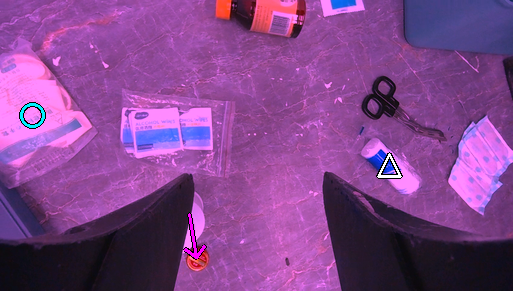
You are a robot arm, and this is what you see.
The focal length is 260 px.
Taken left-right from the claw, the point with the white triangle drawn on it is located 16.7 cm right.
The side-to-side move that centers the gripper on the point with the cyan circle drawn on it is 22.6 cm left.
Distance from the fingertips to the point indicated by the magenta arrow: 19.9 cm.
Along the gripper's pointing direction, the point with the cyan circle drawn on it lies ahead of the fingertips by 11.0 cm.
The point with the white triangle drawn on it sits 33.0 cm from the camera.
